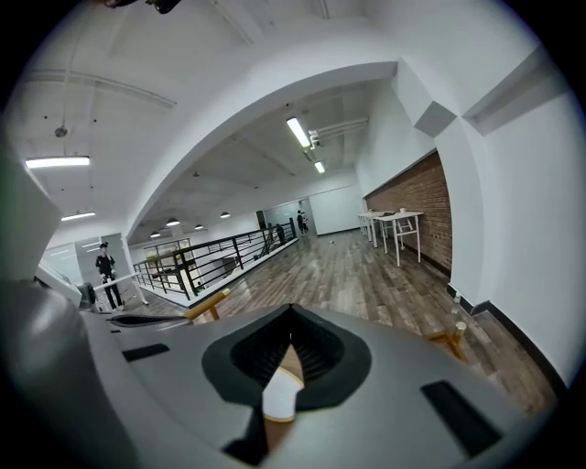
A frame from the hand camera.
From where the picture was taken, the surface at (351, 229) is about 527cm away.
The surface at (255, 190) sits 560cm from the camera.
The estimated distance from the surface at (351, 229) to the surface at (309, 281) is 389cm.
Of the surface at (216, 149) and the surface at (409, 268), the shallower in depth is the surface at (409, 268).
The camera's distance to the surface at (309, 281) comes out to 218cm.
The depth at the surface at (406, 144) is 129cm.
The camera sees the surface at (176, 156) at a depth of 140cm.
